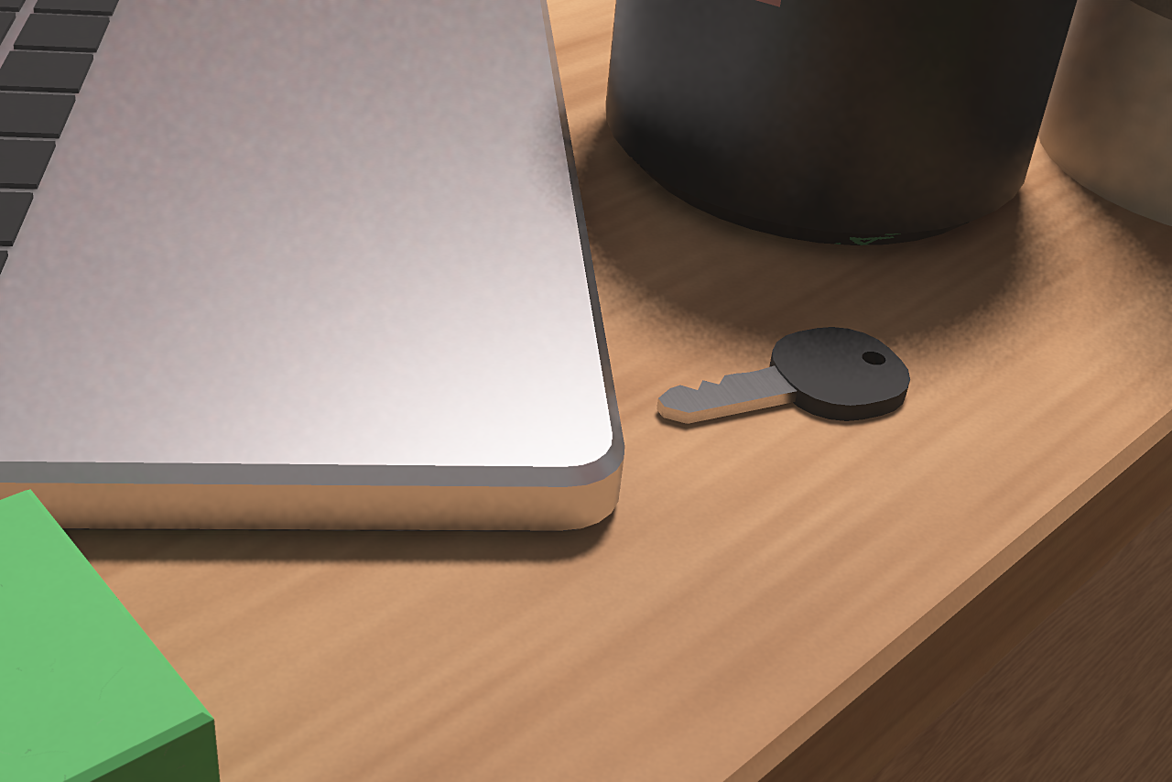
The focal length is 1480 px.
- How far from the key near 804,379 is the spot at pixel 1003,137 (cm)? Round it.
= 7
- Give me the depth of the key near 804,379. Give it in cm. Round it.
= 24
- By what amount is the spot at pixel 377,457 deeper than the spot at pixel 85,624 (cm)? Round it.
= 5
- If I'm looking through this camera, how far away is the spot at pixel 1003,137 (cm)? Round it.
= 28
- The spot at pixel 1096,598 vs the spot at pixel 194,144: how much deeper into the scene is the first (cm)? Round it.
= 102
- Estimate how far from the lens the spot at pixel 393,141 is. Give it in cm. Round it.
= 28
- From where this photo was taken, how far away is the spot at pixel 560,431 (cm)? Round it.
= 21
